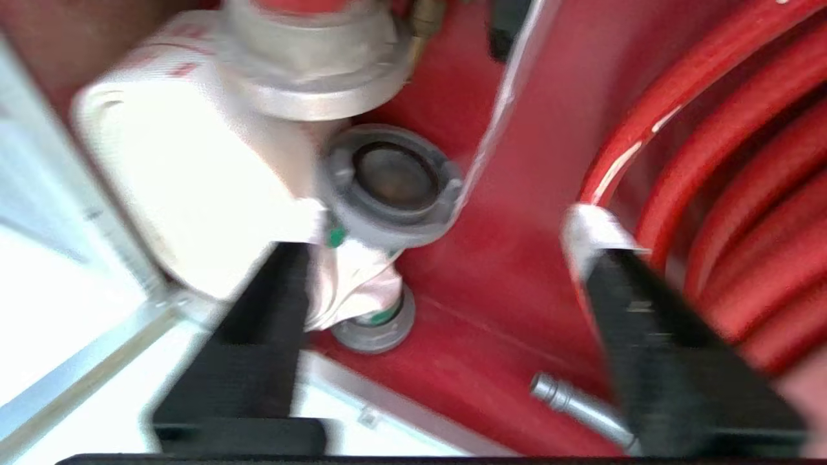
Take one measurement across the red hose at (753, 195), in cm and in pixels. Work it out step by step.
True size ≈ 2.0 cm
Edge pixels: (735, 178), (767, 208)
Size in the image = √((767 − 735)² + (208 − 178)²) = 44 px
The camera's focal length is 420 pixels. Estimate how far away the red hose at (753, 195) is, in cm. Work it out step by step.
Distance from the camera = focal length × true size ÷ size in the image = 420 × 2.0 ÷ 44 = 19.1 cm
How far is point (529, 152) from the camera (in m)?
0.303
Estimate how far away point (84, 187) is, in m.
0.296
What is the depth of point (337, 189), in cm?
27.8
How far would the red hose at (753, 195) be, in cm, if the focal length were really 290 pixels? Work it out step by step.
Distance from the camera = focal length × true size ÷ size in the image = 290 × 2.0 ÷ 44 = 13.2 cm
